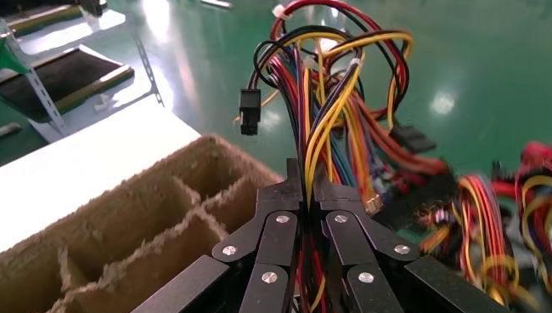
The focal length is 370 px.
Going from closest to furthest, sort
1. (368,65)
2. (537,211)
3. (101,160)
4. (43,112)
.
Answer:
(537,211) → (101,160) → (43,112) → (368,65)

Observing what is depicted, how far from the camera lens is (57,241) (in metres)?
0.485

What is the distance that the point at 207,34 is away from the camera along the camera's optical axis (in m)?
3.708

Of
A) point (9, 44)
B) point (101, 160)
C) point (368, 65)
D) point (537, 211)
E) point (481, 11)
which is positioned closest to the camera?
point (537, 211)

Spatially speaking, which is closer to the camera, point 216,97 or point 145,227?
point 145,227

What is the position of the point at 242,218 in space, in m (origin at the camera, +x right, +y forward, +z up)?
(-0.052, 0.579, -0.097)

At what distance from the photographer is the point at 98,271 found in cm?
54.3

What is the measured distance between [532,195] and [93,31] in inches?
70.37

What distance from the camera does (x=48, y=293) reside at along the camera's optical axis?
501 mm

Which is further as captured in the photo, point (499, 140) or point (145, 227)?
point (499, 140)

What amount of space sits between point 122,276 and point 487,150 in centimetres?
205.2

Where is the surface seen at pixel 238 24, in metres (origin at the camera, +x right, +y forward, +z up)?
(-0.388, 3.847, 1.358)

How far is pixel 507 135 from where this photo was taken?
2089 millimetres

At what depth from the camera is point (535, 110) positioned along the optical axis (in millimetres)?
2249

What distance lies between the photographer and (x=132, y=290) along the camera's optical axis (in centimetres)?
48.7

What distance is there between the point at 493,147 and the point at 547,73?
1.048 m

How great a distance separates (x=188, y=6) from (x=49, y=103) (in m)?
3.253

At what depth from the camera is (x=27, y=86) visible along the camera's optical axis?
2.009m

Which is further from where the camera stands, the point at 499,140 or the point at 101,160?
the point at 499,140

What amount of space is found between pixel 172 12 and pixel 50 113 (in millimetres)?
3083

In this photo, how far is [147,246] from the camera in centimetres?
48.3

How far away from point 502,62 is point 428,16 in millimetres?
1040

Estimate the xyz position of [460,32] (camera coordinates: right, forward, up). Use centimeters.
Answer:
(160.0, 320.0, 106.9)
